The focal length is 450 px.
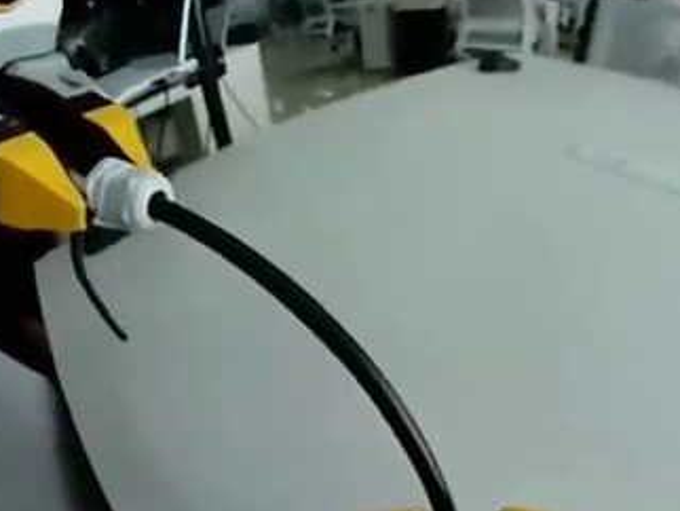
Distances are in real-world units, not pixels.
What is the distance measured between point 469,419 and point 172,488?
182mm

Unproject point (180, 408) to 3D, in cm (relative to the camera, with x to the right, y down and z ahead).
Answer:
(-11.1, 9.8, 27.5)

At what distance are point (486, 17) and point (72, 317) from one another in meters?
2.856

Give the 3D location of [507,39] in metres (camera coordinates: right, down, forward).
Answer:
(0.978, -1.401, 2.446)

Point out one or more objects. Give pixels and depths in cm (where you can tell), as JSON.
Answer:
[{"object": "cable", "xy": [341, 345]}, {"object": "gland", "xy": [131, 199], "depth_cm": 11.6}]

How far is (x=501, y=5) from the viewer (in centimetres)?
236.3

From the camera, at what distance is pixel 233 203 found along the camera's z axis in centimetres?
50.9

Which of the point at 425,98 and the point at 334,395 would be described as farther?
the point at 425,98

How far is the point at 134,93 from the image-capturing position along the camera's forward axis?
549 mm

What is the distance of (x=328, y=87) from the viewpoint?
3.718 m

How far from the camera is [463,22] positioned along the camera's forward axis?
2.585 m

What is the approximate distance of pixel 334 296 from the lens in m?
0.341

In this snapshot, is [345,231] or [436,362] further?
[345,231]

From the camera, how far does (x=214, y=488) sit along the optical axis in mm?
222

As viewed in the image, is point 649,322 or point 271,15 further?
point 271,15

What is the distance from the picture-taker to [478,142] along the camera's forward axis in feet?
1.817

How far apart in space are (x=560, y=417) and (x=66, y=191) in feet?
0.850

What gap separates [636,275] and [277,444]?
0.295 meters
